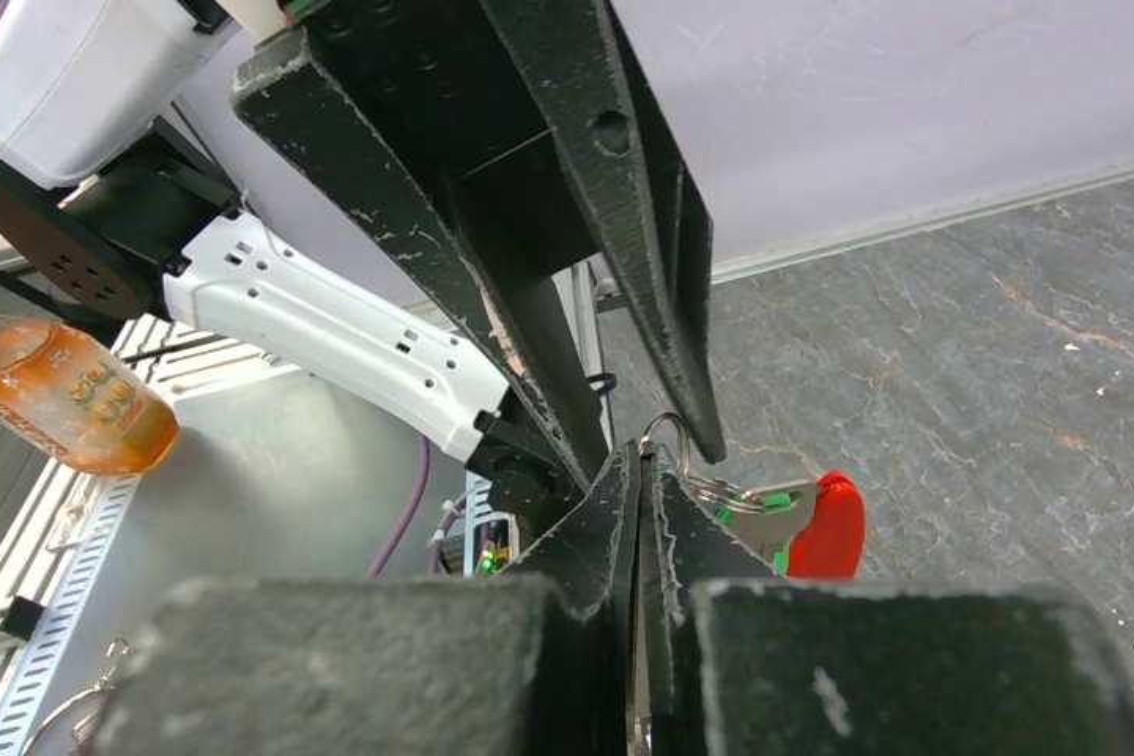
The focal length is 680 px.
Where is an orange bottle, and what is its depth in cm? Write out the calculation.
Location: (65, 394)
Endpoints: (37, 445), (103, 347)
Span in pixels = √((103 − 37)² + (445 − 347)²) = 118 px
True span ≈ 10.2 cm
Distance = focal length × true span ÷ span in pixels = 680 × 10.2 ÷ 118 = 58.8 cm
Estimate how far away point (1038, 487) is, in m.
0.475
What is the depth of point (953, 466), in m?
0.497
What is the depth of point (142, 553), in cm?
58.7
